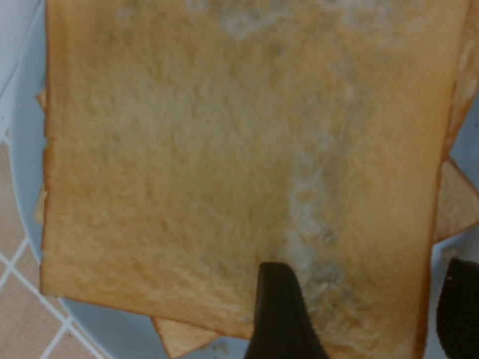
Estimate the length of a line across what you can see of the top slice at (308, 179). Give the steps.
Real span ≈ 12.4 cm
Edge pixels: (44, 179), (466, 179)
Span in the image = 466 − 44 = 422 px
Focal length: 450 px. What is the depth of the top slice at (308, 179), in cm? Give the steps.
Distance = focal length × real span ÷ span in the image = 450 × 12.4 ÷ 422 = 13.2 cm
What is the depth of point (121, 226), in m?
0.135
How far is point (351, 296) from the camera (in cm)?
11.1
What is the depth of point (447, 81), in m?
0.104
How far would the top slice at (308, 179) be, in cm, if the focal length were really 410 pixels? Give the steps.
Distance = focal length × real span ÷ span in the image = 410 × 12.4 ÷ 422 = 12.0 cm
